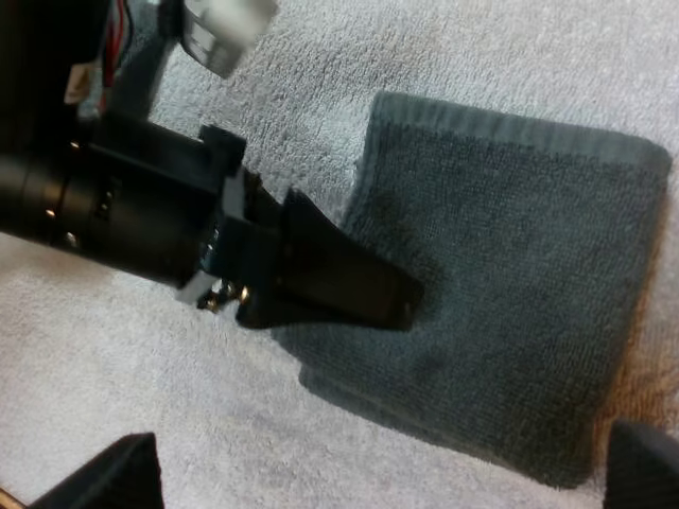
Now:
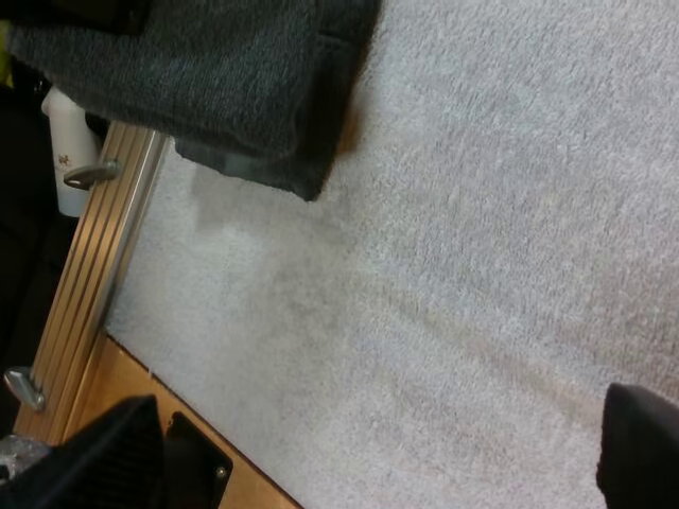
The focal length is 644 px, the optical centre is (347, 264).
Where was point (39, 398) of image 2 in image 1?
out of view
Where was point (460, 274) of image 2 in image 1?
hidden
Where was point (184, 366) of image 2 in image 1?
out of view
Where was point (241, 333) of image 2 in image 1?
[41, 388]
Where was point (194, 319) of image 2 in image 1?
out of view
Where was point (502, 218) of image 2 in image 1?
hidden
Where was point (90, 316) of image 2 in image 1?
out of view
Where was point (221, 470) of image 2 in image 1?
out of view
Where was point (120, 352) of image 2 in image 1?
out of view
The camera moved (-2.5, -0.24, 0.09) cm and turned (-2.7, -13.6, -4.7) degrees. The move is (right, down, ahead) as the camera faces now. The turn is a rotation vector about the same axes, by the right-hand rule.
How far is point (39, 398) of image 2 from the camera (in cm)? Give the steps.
In image 1: out of view, so can't triangulate
Depth: about 72.0 cm
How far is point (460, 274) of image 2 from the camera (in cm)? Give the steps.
In image 1: hidden, so can't triangulate
Depth: about 37.5 cm
